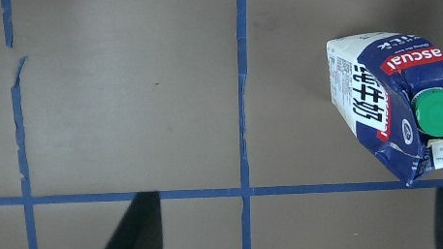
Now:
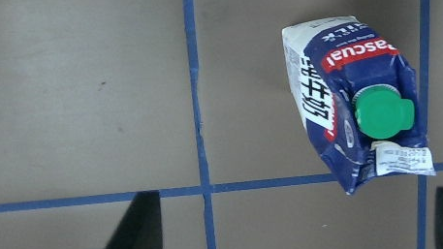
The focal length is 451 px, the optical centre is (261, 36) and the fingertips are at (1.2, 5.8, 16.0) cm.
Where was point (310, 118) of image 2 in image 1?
[361, 121]
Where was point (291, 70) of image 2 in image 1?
[338, 78]
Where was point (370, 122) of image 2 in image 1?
[429, 120]
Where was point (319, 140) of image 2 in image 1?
[371, 141]
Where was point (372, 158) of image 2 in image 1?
[429, 154]
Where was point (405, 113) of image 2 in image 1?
out of view
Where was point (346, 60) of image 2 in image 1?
[405, 65]
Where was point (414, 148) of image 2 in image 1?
out of view
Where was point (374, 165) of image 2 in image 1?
[431, 160]
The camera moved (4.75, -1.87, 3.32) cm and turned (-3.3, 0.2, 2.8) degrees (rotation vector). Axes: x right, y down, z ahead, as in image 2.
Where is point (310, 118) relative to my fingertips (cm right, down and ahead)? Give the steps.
Match in image 1: (361, 121)
Lens distortion: small
Without the rotation = (361, 121) rotated by (3.3, -0.2, -2.8) degrees = (362, 89)
Shift in x = 362 - 310 = 52 px
Pixels from centre = 362 - 261 = 101 px
Depth = (focal length * move right - pixels from centre * move ahead) / shift = (451 * 4.75 - 101 * 3.32) / 52 = (2142.25 - 335.32) / 52 = 1806.93 / 52 = 34.7 cm
Right of the camera = (x - centre x) * depth / focal length = (310 - 261) * 34.7 / 451 = 3.8 cm
Down from the camera = (y - centre y) * depth / focal length = (118 - 36) * 34.7 / 451 = 6.3 cm
From the fingertips = (right, down, depth) - fingertips = (3.8, 6.3, 34.7) - (1.2, 5.8, 16.0) = (2.6, 0.5, 18.7) cm
If I closed now, would that point be between the fingertips? no
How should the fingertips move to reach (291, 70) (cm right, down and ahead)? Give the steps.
Match in image 1: (338, 78)
Lens distortion: small
Without the rotation = (338, 78) rotated by (3.3, -0.2, -2.8) degrees = (337, 48)
Shift in x = 337 - 291 = 46 px
Pixels from centre = 337 - 261 = 76 px
Depth = (focal length * move right - pixels from centre * move ahead) / shift = (451 * 4.75 - 76 * 3.32) / 46 = (2142.25 - 252.32) / 46 = 1889.93 / 46 = 41.1 cm
Right of the camera = (x - centre x) * depth / focal length = (291 - 261) * 41.1 / 451 = 2.7 cm
Down from the camera = (y - centre y) * depth / focal length = (70 - 36) * 41.1 / 451 = 3.1 cm
From the fingertips = (right, down, depth) - fingertips = (2.7, 3.1, 41.1) - (1.2, 5.8, 16.0) = (1.5, -2.7, 25.1) cm
If I closed now, would that point be between the fingertips? no
